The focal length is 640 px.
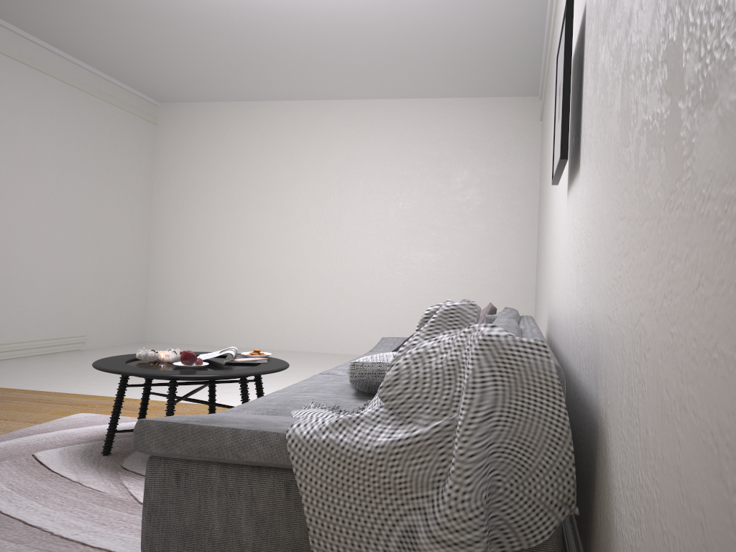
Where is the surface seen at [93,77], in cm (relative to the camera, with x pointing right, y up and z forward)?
(-344, 228, 729)

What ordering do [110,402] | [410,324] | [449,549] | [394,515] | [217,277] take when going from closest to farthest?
[449,549]
[394,515]
[110,402]
[410,324]
[217,277]

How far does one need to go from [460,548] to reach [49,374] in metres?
5.11

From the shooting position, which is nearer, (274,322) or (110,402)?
(110,402)

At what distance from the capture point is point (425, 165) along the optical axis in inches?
309

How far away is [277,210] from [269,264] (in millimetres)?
710

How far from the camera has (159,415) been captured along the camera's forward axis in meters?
3.96

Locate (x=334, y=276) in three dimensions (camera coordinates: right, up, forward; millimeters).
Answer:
(-744, 4, 8044)

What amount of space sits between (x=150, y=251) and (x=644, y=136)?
8.35m

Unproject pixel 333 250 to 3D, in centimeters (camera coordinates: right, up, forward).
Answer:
(-75, 33, 805)

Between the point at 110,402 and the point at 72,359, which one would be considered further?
the point at 72,359

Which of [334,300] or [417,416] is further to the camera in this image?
[334,300]

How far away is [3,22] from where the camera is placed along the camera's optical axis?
19.6 feet

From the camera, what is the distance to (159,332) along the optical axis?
27.9 ft

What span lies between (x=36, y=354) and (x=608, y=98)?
21.9 ft

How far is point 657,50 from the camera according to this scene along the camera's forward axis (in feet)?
3.21

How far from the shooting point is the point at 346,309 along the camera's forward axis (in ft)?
26.3

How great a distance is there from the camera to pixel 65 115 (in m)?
6.88

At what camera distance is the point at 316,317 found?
8.08m

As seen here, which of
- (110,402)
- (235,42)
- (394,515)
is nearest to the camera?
(394,515)

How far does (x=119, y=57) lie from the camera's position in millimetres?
6839

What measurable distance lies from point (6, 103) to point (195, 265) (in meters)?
2.98

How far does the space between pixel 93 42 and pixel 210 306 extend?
11.2ft
